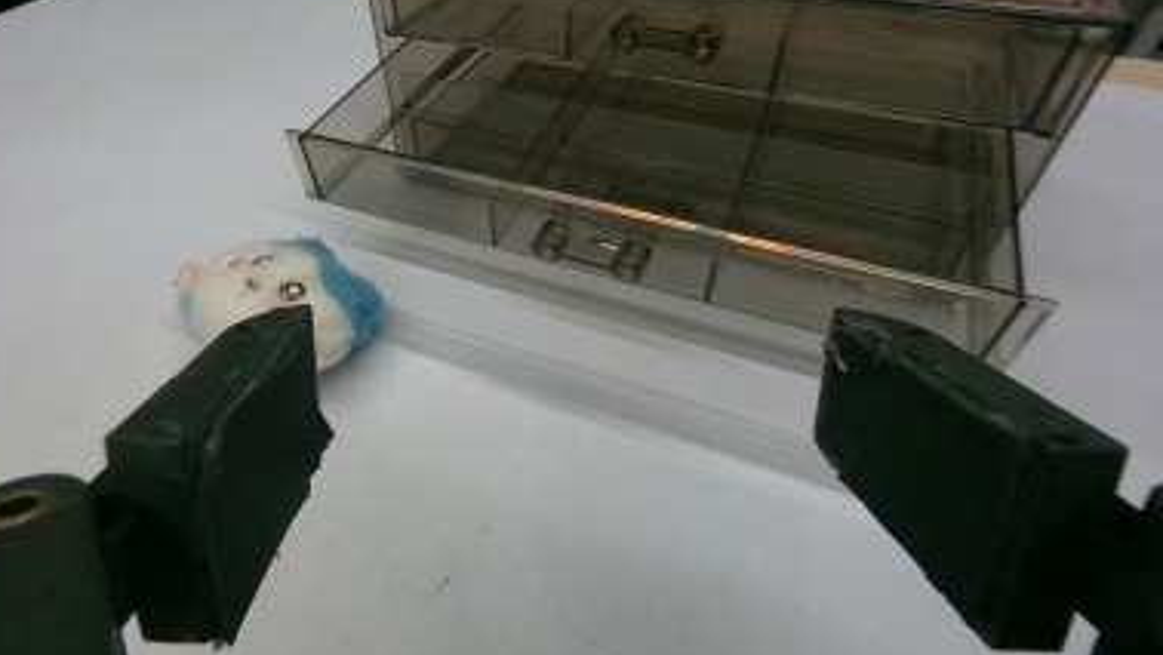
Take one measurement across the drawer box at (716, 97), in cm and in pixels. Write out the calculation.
Real size ≈ 23.3 cm
Endpoints: (381, 40), (1051, 154)
Size in pixels = √((1051 - 381)² + (154 - 40)²) = 680 px
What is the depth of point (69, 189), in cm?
32.5
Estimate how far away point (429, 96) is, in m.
0.280
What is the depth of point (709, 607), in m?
0.171
